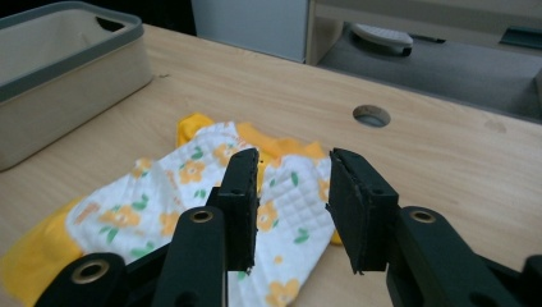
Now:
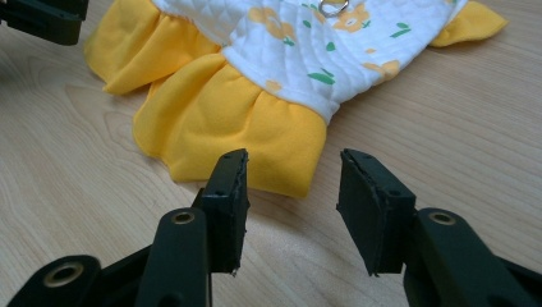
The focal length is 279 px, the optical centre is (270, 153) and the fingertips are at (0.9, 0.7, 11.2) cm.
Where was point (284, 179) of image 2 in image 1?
out of view
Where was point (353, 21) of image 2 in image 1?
[265, 217]
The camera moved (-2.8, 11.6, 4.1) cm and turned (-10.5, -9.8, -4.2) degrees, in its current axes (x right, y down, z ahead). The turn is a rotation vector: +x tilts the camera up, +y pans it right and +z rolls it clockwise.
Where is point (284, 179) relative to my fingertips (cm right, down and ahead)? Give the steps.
Same point in image 1: out of view, so can't triangulate
Depth ≈ 13.3 cm
Right of the camera = (x − centre x) × depth / focal length = (284 − 270) × 13.3 / 279 = 0.7 cm
Down from the camera = (y − centre y) × depth / focal length = (179 − 153) × 13.3 / 279 = 1.2 cm
From the fingertips = (right, down, depth) − fingertips = (0.7, 1.2, 13.3) − (0.9, 0.7, 11.2) = (-0.2, 0.5, 2.1) cm
Between the fingers? no
